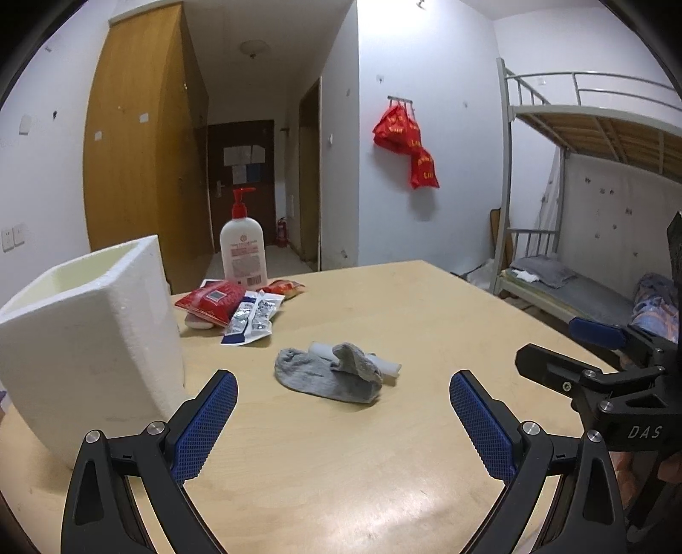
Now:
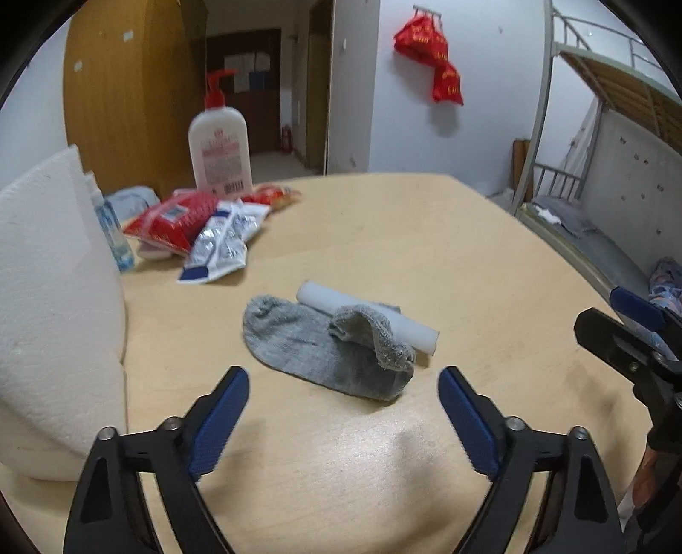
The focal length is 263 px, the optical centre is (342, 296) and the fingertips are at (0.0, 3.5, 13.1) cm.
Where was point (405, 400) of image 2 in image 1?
[381, 403]
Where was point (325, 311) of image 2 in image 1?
[327, 358]
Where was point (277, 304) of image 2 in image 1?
[297, 353]
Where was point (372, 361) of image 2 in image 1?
[357, 383]
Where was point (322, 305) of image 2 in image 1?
[325, 355]
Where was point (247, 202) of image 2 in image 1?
[267, 292]
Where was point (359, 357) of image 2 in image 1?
[349, 381]
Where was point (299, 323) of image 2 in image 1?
[311, 364]
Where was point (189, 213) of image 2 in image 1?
[226, 297]
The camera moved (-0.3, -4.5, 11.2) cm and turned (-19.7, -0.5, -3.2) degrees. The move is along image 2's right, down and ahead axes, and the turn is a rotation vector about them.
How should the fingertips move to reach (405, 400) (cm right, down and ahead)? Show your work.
Match in image 1: (381, 403)
Lens distortion: small
Without the rotation = (381, 403) rotated by (19.7, 0.5, 3.2) degrees = (377, 309)
Parallax in y = 309 − 400 = -91 px
Pixels from centre = 309 − 296 = 13 px
Depth = (focal length × move down − pixels from centre × move ahead) ÷ parallax = (263 × (-4.5) − 13 × 11.2) ÷ (-91) = (-1183.5 − 145.6) ÷ (-91) = -1329.1 ÷ (-91) = 14.6 cm
Right of the camera ≈ 3.8 cm
Down from the camera ≈ 6.2 cm
From the fingertips = (right, down, depth) − fingertips = (3.8, 6.2, 14.6) − (0.0, 3.5, 13.1) = (3.8, 2.7, 1.5) cm
Would closing now pinch that exact spot? no
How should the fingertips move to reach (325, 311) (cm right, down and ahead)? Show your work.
Match in image 1: (327, 358)
Lens distortion: small
Without the rotation = (327, 358) rotated by (19.7, 0.5, 3.2) degrees = (329, 266)
Parallax in y = 266 − 311 = -45 px
Pixels from centre = 266 − 296 = -30 px
Depth = (focal length × move down − pixels from centre × move ahead) ÷ parallax = (263 × (-4.5) − (-30) × 11.2) ÷ (-45) = (-1183.5 − (-336)) ÷ (-45) = -847.5 ÷ (-45) = 18.8 cm
Right of the camera = (x − centre x) × depth ÷ focal length = (325 − 342) × 18.8 ÷ 263 = -1.2 cm
Down from the camera = (y − centre y) × depth ÷ focal length = (311 − 296) × 18.8 ÷ 263 = 1.1 cm
From the fingertips = (right, down, depth) − fingertips = (-1.2, 1.1, 18.8) − (0.0, 3.5, 13.1) = (-1.2, -2.4, 5.7) cm
Would closing now pinch that exact spot? no
